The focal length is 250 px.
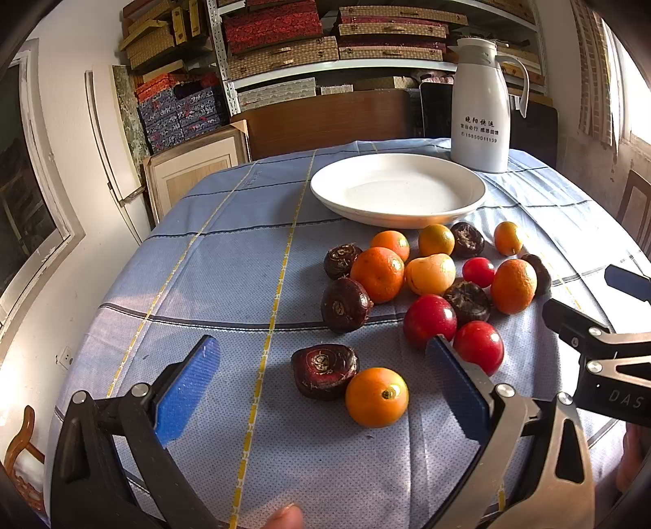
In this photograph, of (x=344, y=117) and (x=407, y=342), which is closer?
(x=407, y=342)

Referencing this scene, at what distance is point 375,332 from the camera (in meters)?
0.188

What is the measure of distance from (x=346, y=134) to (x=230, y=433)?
124.4 cm

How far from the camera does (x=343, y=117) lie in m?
1.055

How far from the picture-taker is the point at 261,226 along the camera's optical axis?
342 mm

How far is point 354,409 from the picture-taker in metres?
0.122

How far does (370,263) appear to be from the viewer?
0.192 meters

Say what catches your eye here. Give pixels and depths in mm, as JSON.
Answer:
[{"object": "white plate", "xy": [397, 189], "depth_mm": 364}, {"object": "dark chestnut-like fruit", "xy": [324, 368], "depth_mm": 149}, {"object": "blue checked tablecloth", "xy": [228, 261], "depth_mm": 290}]

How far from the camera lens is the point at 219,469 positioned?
0.112 m

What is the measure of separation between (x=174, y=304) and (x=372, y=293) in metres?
0.213

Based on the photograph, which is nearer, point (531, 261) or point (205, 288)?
point (531, 261)

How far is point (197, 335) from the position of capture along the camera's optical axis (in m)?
0.207

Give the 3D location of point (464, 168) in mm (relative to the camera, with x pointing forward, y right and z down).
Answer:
(339, 234, -163)

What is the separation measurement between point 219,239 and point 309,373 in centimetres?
25.3

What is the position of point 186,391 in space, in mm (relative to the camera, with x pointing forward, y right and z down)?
(76, -51, 47)

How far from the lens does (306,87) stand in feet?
3.303

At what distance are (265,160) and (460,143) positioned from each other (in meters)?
0.496

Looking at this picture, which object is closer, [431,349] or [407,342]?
[431,349]
